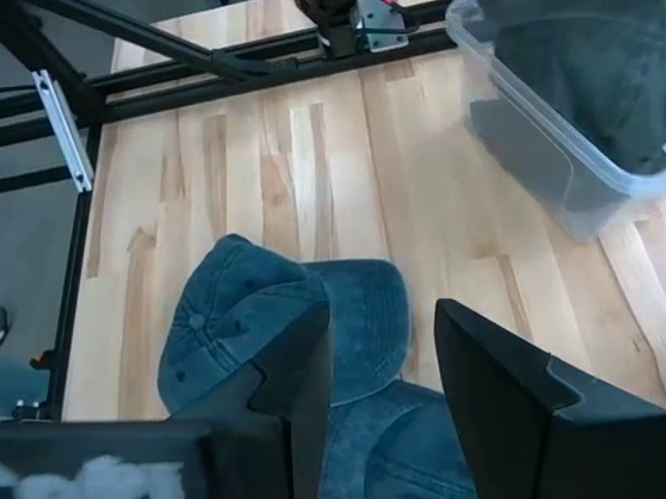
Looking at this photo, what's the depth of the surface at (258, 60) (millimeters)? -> roughly 614 mm
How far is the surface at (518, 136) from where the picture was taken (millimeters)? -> roughly 429 mm
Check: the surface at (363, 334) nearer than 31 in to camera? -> yep
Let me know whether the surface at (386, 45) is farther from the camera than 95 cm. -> nope
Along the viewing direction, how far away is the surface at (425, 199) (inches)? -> roughly 20.3 in
